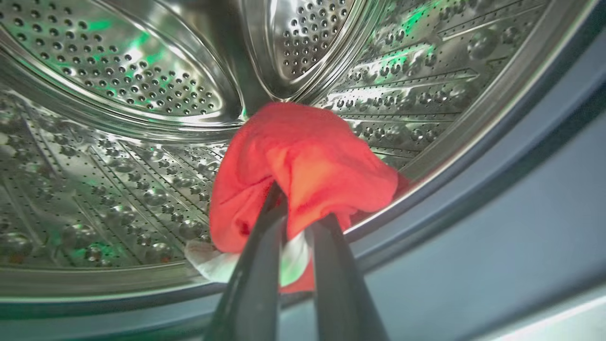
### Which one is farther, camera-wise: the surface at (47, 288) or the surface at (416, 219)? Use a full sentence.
Between the surface at (47, 288) and the surface at (416, 219), the object deeper in the scene is the surface at (416, 219).

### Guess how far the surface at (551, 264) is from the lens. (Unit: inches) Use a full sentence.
From where the picture was taken, the surface at (551, 264) is about 4.2 inches away.

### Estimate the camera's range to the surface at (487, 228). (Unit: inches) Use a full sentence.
The estimated depth of the surface at (487, 228) from the camera is 5.3 inches.

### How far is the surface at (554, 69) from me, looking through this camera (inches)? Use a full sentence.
The surface at (554, 69) appears at a camera distance of 4.6 inches.

